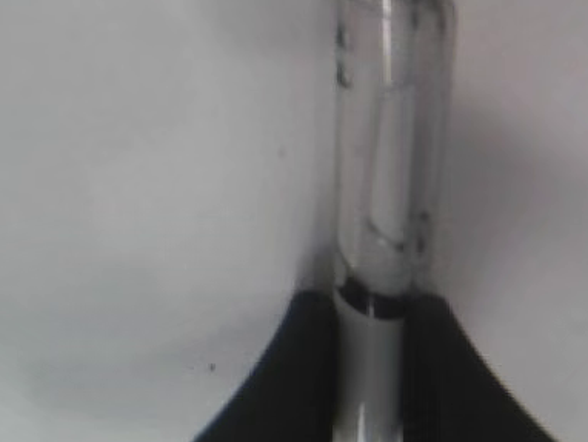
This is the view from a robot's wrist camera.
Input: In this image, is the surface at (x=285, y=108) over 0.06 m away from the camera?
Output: Yes.
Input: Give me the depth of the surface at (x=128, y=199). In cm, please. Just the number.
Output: 10.9
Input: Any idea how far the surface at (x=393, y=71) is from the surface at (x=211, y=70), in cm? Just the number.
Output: 2.4
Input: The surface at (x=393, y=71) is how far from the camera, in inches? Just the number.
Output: 3.8
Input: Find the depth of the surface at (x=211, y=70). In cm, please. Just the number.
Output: 10.1
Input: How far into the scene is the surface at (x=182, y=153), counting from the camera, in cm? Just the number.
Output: 10.6
